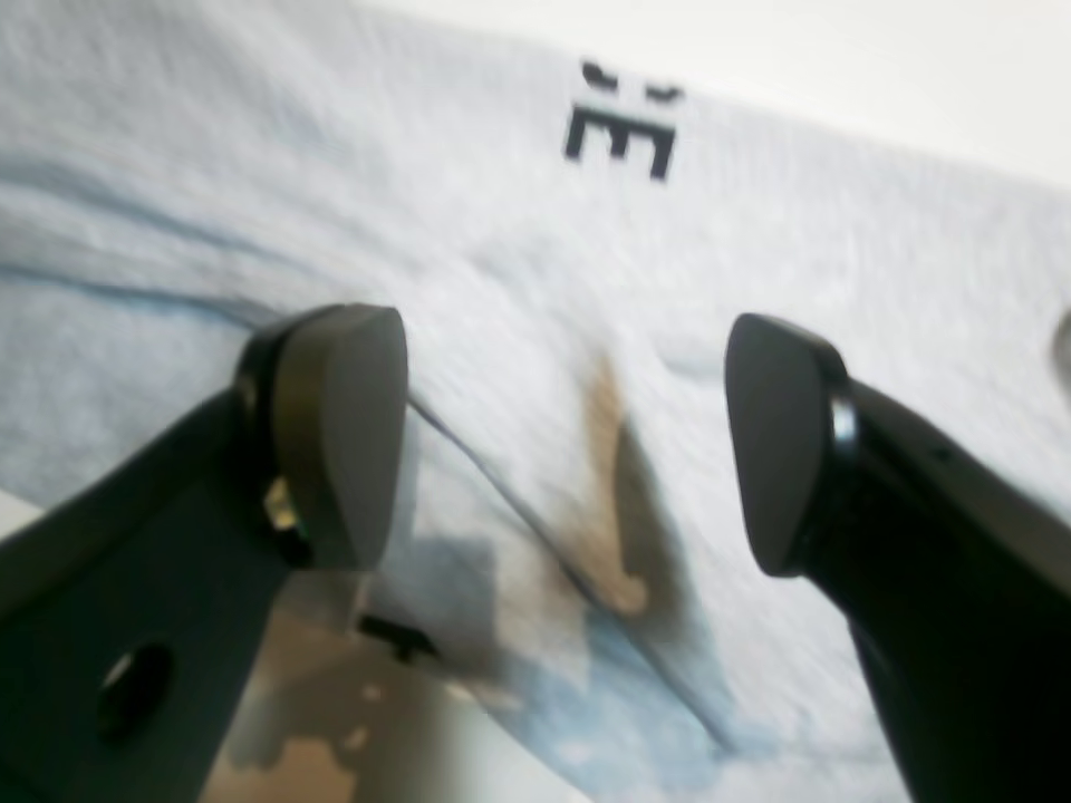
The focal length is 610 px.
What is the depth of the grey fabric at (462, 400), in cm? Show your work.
True size ≈ 20.6 cm
Endpoints: (406, 615), (553, 53)
Apparent size = sqrt((553 - 406)^2 + (615 - 53)^2) = 581 px
Depth = focal length * true size / apparent size = 610 * 20.6 / 581 = 21.6 cm
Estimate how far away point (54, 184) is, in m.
0.21
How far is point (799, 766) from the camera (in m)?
0.20
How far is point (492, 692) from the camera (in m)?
0.21
